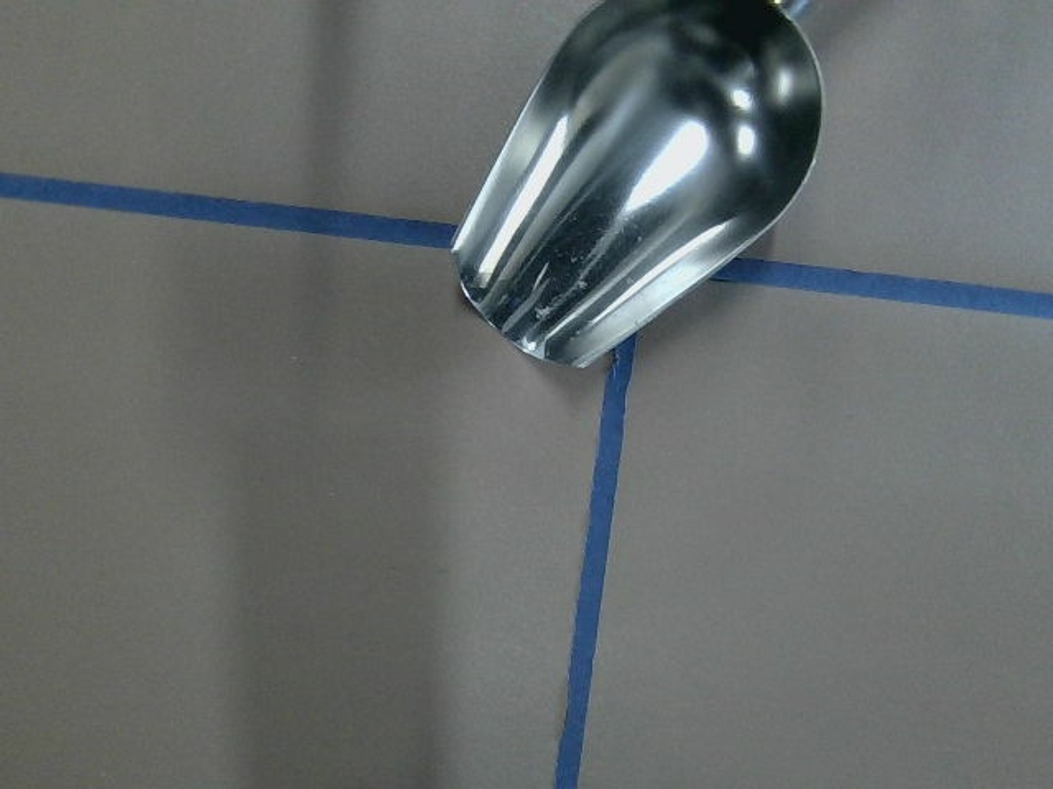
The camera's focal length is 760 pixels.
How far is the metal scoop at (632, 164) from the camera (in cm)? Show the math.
Real size ~ 9.4 cm
Opposite edges: (532, 93), (748, 247)
Size in the image = sqrt((748 - 532)**2 + (247 - 93)**2) = 265 px
Depth = focal length * real size / size in the image = 760 * 9.4 / 265 = 27.0 cm
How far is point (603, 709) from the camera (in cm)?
32.3
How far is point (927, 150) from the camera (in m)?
0.299
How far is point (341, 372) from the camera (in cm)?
31.2
